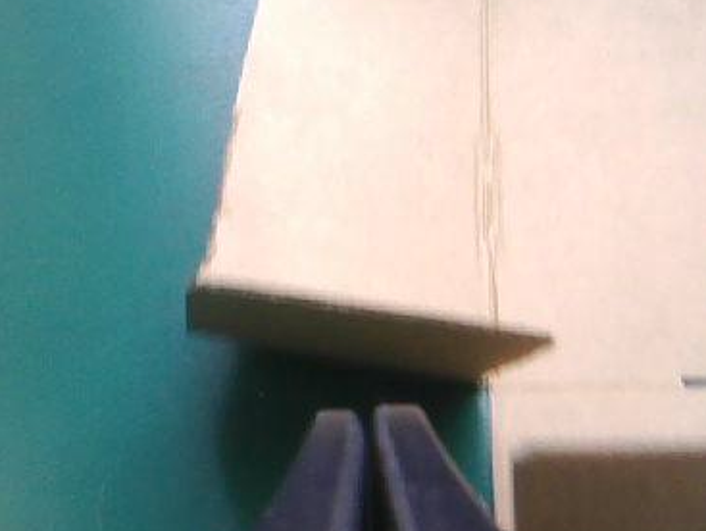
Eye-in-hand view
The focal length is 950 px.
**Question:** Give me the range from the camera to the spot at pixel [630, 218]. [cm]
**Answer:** The depth is 32.3 cm.

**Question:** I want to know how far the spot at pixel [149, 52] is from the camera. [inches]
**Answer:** I'd say 17.4 in.

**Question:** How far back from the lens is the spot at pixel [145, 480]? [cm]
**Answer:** About 29.6 cm from the camera.

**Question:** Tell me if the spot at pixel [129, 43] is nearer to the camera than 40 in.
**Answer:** Yep.

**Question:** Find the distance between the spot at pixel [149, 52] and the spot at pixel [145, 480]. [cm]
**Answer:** I get 22.4 cm.

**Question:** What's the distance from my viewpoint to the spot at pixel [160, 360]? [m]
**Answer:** The spot at pixel [160, 360] sits about 0.325 m away.

